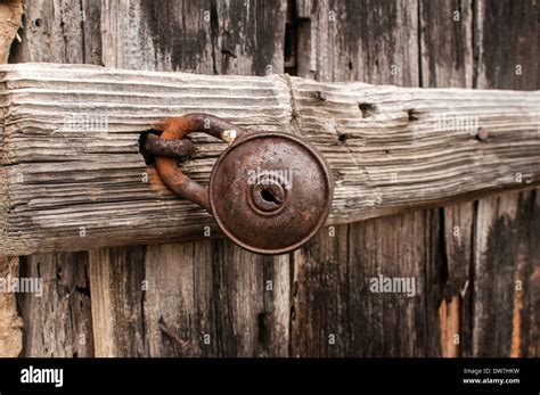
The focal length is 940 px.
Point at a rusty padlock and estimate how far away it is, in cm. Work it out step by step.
Position in the image: (251, 182)
Edge pixels: (155, 137), (324, 219)
Apparent size = sqrt((324 - 155)^2 + (219 - 137)^2) = 188 px
Physical size: about 10.3 cm
Depth = focal length * physical size / apparent size = 940 * 10.3 / 188 = 51.5 cm
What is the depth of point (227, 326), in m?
0.621
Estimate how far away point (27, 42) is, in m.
0.554
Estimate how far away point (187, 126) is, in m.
0.539
